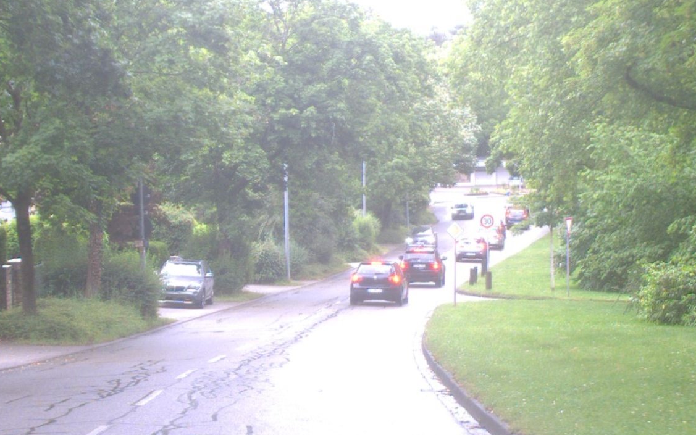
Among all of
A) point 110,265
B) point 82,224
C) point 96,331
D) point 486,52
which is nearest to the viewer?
point 96,331

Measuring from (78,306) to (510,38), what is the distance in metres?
23.4

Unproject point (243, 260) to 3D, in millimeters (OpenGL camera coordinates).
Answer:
(-3874, -1570, -77936)

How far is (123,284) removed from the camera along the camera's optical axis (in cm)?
5496

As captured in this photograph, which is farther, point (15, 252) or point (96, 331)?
point (15, 252)

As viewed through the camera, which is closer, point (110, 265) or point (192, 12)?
point (192, 12)

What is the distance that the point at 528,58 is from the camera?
6965 centimetres

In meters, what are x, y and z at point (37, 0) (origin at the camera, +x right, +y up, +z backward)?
(-4.86, 3.38, -33.25)

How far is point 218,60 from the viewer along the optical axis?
44724 mm

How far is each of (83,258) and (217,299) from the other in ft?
49.3

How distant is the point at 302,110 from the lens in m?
75.2

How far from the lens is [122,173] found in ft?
177

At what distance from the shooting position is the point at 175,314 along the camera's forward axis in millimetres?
59487

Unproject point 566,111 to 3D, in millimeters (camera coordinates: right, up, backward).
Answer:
(6556, 3158, -63861)

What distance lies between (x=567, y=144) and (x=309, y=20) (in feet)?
52.1

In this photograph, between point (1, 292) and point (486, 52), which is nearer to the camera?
point (1, 292)

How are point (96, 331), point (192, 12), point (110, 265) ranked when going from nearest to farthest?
point (192, 12) < point (96, 331) < point (110, 265)

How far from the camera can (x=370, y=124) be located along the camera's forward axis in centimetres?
7689

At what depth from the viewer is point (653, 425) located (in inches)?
614

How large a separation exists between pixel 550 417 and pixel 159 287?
38.7 m

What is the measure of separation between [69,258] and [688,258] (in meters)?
16.5

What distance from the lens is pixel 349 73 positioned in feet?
251

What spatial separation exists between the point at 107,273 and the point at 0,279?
378cm
